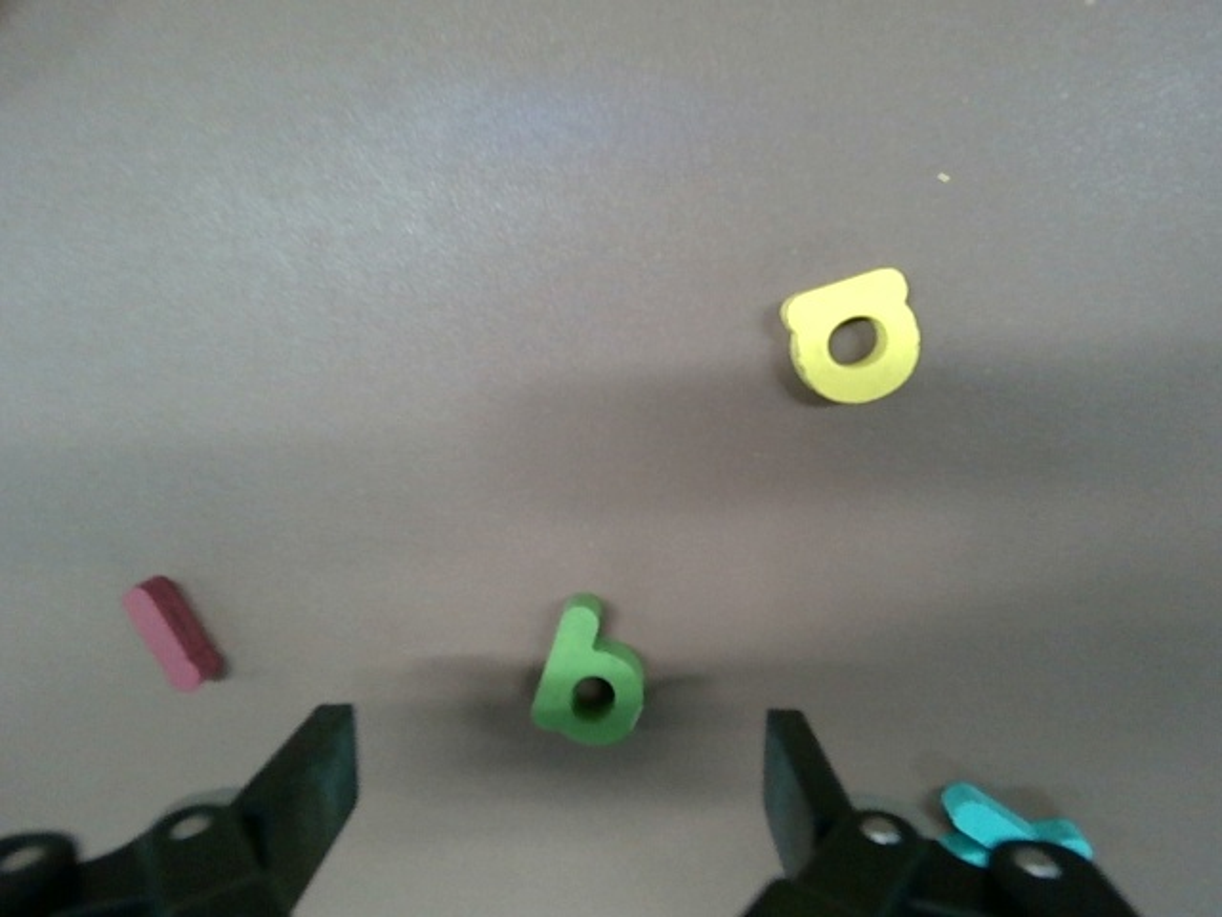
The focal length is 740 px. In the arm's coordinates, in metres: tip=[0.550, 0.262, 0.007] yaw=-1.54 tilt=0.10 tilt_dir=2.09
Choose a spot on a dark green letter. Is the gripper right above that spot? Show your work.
Dark green letter: pixel (589, 675)
Where the gripper would land: (571, 715)
Error right in the picture ≈ 0.004 m
Error up in the picture ≈ 0.010 m
Picture right, in the arm's axes = (cos(yaw), sin(yaw)) = (cos(-1.54), sin(-1.54)) = (0.031, -1.000)
Picture up, in the arm's axes = (-sin(yaw), cos(yaw)) = (1.000, 0.031)
Move = error right × picture right + error up × picture up = 0.004 × (0.031, -1.000) + 0.010 × (1.000, 0.031) = (0.010, -0.004) m
Goal = tip + move = (0.550, 0.262) + (0.010, -0.004) = (0.560, 0.258) m
Distance to move = √(0.010² + (-0.004)²) = 0.011 m
Lined up (within 0.02 m)? 0.011 < 0.02, so yes
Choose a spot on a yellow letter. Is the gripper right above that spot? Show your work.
Yellow letter: pixel (854, 339)
Where the gripper would land: (571, 715)
Error right in the picture ≈ 0.063 m
Error up in the picture ≈ 0.084 m
Picture right, in the arm's axes = (cos(yaw), sin(yaw)) = (cos(-1.54), sin(-1.54)) = (0.031, -1.000)
Picture up, in the arm's axes = (-sin(yaw), cos(yaw)) = (1.000, 0.031)
Move = error right × picture right + error up × picture up = 0.063 × (0.031, -1.000) + 0.084 × (1.000, 0.031) = (0.086, -0.060) m
Goal = tip + move = (0.550, 0.262) + (0.086, -0.060) = (0.636, 0.202) m
Distance to move = √(0.086² + (-0.060)²) = 0.105 m
Lined up (within 0.02 m)? 0.105 ≥ 0.02, so no
